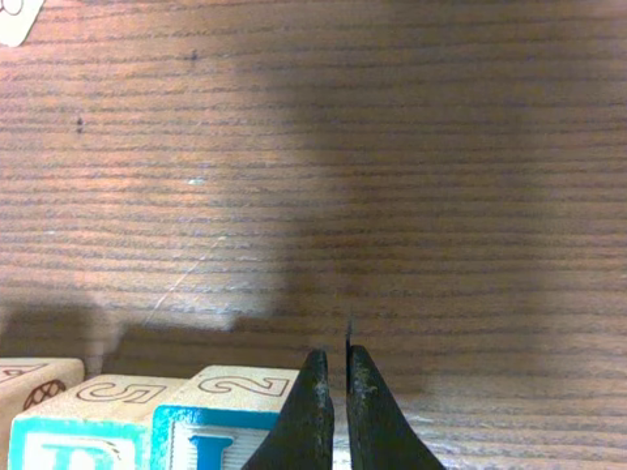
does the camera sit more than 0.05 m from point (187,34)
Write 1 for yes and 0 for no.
1
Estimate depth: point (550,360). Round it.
0.11 m
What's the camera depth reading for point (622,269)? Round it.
0.11 m
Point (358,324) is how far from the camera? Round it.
0.11 m
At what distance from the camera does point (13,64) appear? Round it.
0.12 m
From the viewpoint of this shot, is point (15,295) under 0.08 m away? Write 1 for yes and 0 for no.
0
